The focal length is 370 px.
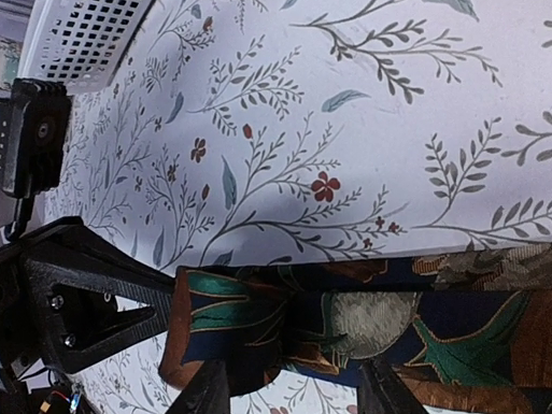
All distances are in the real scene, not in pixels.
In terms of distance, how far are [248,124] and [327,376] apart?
0.442 feet

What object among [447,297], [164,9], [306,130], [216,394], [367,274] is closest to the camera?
[216,394]

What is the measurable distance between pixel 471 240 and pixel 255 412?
148 mm

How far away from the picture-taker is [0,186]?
0.137m

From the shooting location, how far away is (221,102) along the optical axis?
0.217 metres

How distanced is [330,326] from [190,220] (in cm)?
12.6

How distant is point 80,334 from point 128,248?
0.153m

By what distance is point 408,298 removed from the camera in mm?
118

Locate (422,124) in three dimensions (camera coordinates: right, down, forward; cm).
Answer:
(5.5, -3.1, 12.8)

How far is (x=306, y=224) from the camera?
0.166m

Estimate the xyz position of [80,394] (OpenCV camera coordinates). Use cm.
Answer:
(-28.3, 27.2, 43.4)

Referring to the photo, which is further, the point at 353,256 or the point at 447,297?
the point at 353,256

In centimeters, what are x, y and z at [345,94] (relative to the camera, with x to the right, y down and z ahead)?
(3.0, -4.9, 15.3)

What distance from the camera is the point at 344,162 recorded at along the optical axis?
0.153 metres

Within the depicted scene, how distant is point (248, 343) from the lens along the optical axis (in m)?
0.132

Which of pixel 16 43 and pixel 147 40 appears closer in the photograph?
pixel 147 40

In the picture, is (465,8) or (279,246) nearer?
(465,8)

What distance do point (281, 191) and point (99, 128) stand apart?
1.009ft

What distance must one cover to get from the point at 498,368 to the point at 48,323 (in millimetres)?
184

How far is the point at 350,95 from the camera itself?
0.497 feet

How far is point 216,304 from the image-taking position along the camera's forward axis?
12.8cm

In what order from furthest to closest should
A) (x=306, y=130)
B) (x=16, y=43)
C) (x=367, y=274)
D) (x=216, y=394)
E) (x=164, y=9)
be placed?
(x=16, y=43) → (x=164, y=9) → (x=306, y=130) → (x=367, y=274) → (x=216, y=394)

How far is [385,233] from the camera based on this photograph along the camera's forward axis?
138 millimetres
